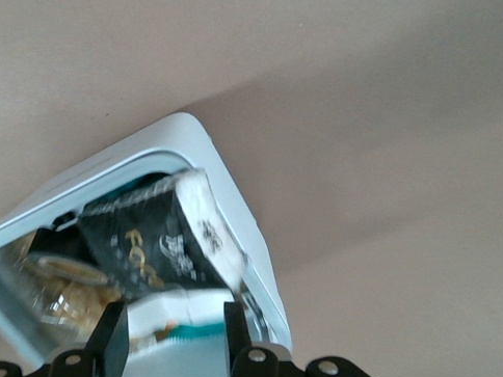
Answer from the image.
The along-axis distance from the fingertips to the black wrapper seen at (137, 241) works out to 3 cm.
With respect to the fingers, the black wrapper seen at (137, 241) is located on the left.
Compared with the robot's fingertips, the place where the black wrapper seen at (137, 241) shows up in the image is higher.
